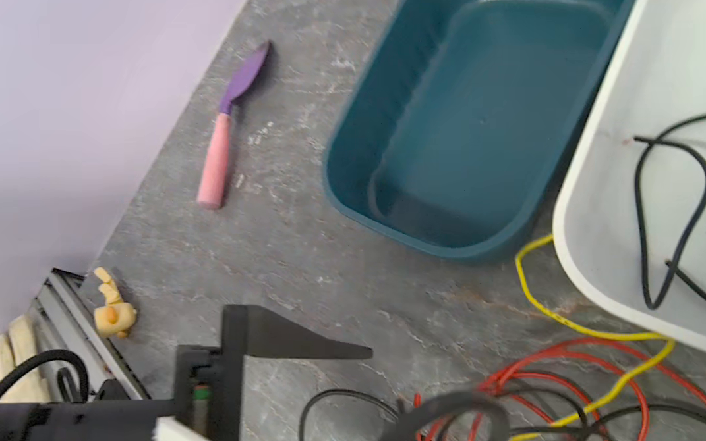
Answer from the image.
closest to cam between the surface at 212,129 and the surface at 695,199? the surface at 695,199
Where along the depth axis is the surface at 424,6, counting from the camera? approx. 39.0 cm
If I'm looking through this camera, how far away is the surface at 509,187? approx. 34.5 cm
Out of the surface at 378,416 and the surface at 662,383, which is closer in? the surface at 662,383
